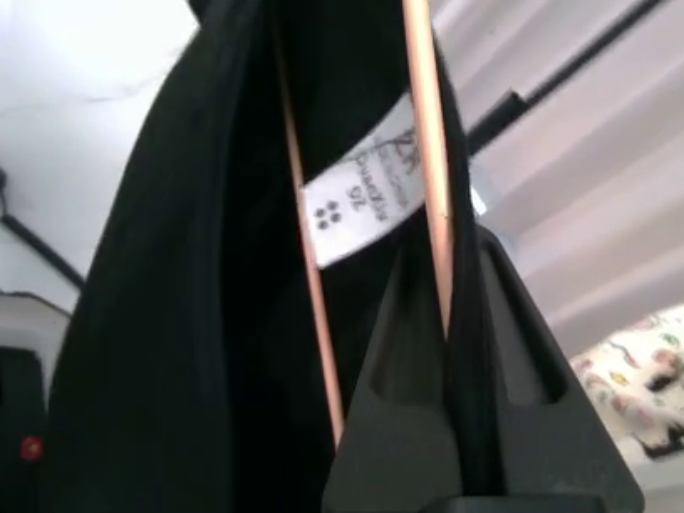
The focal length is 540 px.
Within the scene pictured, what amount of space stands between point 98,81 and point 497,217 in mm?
1078

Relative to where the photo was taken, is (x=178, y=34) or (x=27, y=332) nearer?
(x=27, y=332)

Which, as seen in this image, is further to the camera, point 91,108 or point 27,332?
point 91,108

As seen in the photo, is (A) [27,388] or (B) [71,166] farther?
(B) [71,166]

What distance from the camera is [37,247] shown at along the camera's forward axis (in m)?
1.103

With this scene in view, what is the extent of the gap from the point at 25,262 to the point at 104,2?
0.721 m

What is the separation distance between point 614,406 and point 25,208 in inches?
43.28

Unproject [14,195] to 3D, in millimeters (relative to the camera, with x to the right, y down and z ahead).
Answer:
(-634, -120, 1121)

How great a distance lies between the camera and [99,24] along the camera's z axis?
1.376 metres

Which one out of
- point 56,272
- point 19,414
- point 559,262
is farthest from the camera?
point 559,262

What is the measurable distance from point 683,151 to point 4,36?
1.502 metres

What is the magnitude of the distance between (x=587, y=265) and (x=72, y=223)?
1171 millimetres

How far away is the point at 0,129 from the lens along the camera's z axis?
1.164 metres

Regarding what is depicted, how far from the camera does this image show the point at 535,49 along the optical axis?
1.394m

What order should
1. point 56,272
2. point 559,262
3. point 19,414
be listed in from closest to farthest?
point 19,414 → point 56,272 → point 559,262

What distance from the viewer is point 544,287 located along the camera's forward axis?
4.679 feet

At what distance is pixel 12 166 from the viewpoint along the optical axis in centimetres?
114.4

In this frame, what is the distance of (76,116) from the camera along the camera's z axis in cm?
125.3

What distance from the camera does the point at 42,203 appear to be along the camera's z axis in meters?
1.140

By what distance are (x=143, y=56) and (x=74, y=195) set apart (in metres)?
0.434

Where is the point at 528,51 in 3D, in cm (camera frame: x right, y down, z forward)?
(50.5, -55.6, 141.0)

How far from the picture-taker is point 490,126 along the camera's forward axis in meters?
0.816

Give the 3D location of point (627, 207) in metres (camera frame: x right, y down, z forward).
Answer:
(0.670, -0.116, 1.205)
